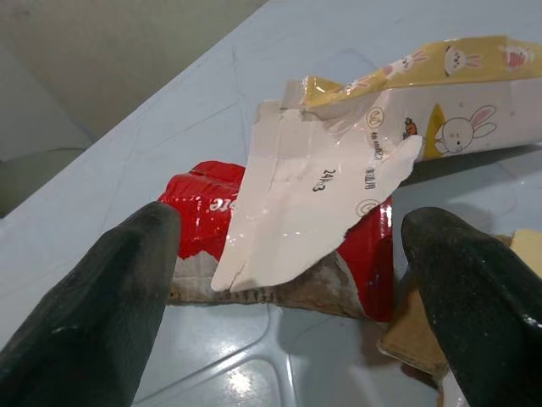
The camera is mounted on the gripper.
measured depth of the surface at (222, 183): 170 mm.
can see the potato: 0.
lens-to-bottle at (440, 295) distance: Not found.
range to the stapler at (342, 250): Not in the image.
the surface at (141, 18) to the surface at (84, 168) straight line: 703 mm.
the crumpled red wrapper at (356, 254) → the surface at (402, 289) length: 20 mm.
